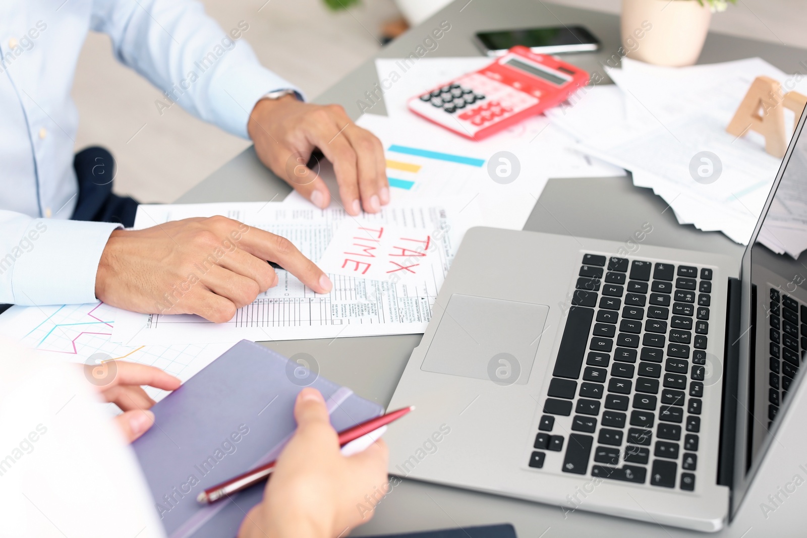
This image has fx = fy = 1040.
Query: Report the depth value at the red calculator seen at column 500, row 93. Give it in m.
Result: 1.022 m
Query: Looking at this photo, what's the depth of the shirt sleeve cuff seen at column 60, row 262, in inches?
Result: 31.0 in
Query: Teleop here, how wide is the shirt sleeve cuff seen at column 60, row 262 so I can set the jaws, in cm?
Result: 9.4 cm
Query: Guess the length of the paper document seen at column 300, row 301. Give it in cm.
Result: 25.7 cm
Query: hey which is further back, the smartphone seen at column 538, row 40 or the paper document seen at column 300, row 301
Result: the smartphone
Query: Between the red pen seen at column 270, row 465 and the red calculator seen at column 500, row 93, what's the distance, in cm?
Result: 52.0 cm
